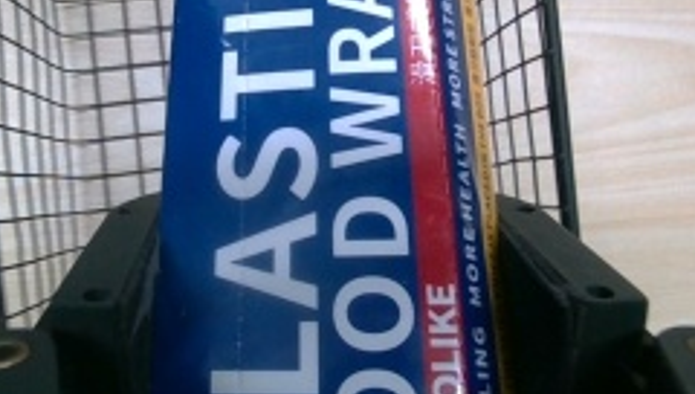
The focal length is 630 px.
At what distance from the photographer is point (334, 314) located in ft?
0.267

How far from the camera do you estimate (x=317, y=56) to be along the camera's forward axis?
93 mm

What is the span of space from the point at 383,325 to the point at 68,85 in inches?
7.27

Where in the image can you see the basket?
(50, 70)

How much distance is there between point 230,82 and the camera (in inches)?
3.61

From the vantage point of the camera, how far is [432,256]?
8.4 cm

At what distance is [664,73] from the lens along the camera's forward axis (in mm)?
258

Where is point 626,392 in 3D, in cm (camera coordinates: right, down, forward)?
(3.2, 2.2, 7.7)

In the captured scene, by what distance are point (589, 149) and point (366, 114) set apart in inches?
7.34

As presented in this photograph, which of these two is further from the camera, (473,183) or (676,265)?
(676,265)

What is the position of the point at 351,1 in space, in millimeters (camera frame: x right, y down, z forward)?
(0, -30, 96)

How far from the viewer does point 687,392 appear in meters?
0.067

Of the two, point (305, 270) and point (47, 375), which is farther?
point (305, 270)

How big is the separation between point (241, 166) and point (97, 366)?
33 mm

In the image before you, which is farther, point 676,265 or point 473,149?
point 676,265

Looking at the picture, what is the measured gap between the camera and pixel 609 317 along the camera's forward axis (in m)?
0.074

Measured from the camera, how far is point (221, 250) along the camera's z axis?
8.4 cm

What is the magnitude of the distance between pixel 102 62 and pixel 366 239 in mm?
175
